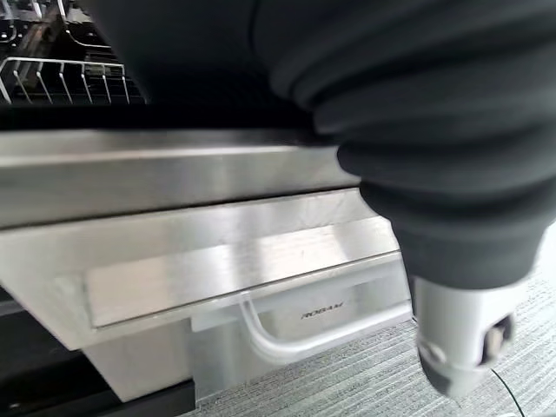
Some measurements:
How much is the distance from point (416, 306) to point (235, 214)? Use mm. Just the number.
70
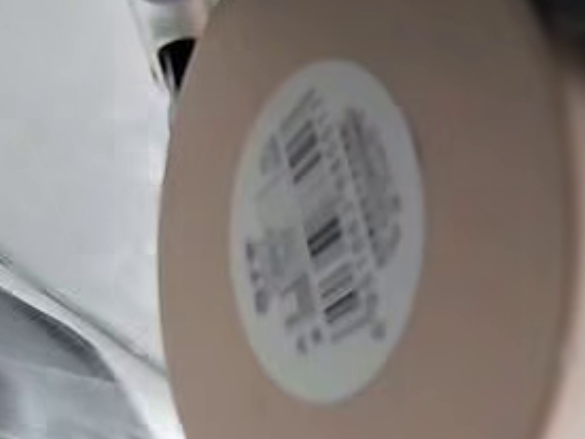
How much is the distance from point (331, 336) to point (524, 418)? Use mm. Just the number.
28
